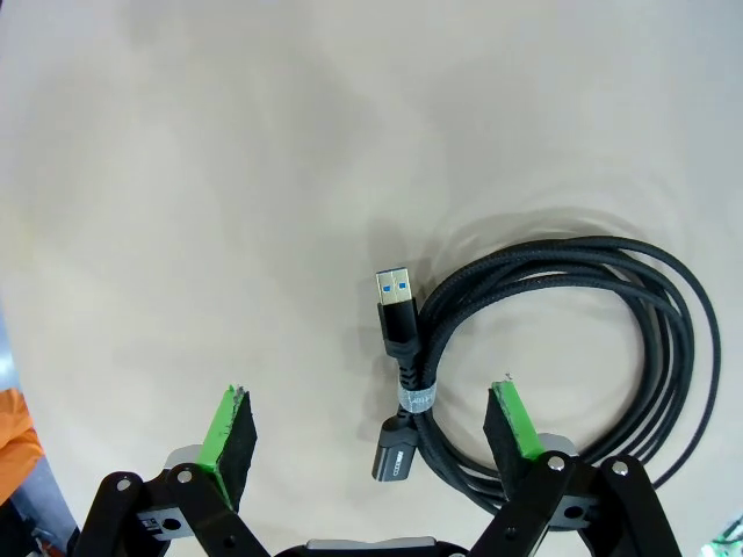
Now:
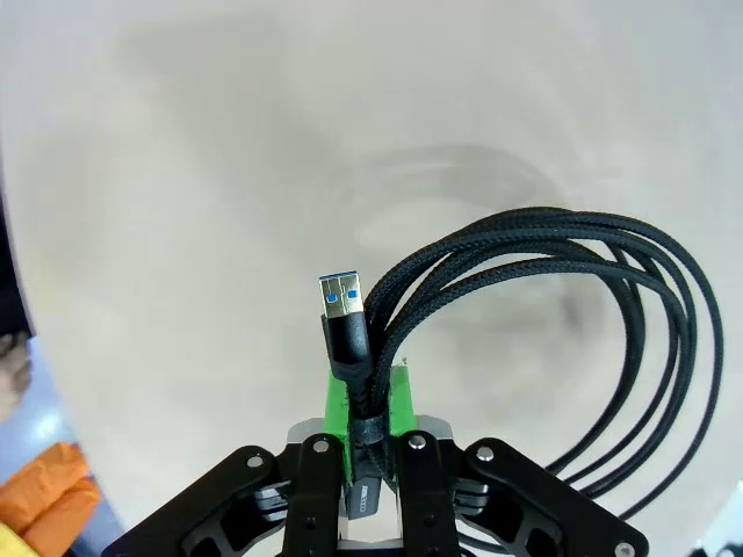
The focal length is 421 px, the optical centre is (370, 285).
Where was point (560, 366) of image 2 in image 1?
[575, 408]
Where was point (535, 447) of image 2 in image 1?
hidden
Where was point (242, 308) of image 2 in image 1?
[237, 296]
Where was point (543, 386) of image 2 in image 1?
[554, 428]
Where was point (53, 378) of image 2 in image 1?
[9, 338]
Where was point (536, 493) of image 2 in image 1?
on the gripper
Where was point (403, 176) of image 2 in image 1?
[459, 177]
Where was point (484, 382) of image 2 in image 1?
hidden
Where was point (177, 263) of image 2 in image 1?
[167, 232]
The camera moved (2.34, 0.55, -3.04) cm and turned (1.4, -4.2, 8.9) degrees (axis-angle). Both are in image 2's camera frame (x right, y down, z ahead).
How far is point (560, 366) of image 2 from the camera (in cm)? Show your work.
Match in image 1: (575, 408)
Lens distortion: too large to triangulate
Depth by eye ≈ 21.1 cm
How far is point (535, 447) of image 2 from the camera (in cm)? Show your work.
Match in image 1: hidden, so can't triangulate
Depth by eye ≈ 23.5 cm
